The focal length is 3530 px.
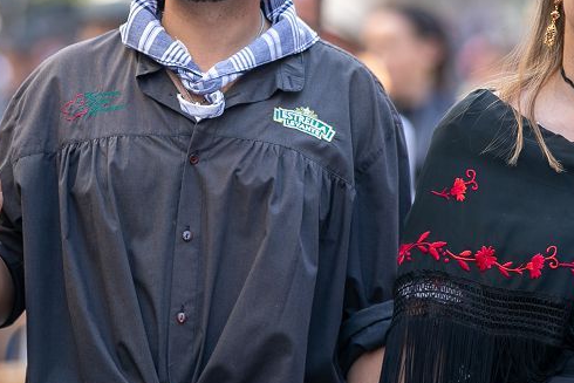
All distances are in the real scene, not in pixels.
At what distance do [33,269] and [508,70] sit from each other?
3.82ft

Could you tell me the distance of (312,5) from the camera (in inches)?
478

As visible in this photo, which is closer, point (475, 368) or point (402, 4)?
point (475, 368)

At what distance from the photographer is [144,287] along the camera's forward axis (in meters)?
7.10

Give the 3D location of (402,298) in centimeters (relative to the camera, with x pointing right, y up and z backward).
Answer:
(23, -22, -718)

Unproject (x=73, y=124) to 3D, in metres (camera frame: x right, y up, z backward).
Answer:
(-0.44, 0.14, -7.35)

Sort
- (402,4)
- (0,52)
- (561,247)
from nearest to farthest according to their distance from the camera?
(561,247), (402,4), (0,52)

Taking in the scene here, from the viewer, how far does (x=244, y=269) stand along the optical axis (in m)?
7.11

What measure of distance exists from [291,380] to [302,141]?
0.55m

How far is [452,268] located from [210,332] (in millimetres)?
502

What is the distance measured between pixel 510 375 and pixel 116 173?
0.91m

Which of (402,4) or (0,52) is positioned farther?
(0,52)

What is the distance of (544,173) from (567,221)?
13 centimetres

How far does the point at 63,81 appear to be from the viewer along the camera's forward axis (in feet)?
24.5

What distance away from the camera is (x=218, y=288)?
23.3 ft

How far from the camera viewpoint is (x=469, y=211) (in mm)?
7082

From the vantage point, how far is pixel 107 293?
7.11 metres

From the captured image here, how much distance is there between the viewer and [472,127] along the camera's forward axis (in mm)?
7207

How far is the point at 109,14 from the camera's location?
17660 millimetres

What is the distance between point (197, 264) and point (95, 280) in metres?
0.24

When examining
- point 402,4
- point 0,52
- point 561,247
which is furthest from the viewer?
point 0,52

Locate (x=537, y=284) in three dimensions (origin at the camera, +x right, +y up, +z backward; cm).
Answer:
(49, -18, -695)
